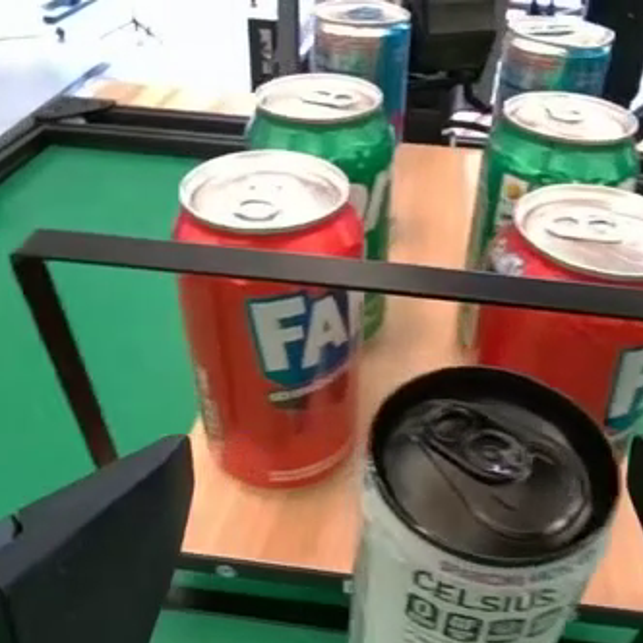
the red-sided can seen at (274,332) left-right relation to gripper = left
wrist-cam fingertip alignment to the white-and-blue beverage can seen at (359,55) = left by 0.9cm; up by 9.0cm
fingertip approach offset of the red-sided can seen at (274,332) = 8.9cm
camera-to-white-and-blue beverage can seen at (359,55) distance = 31.8cm
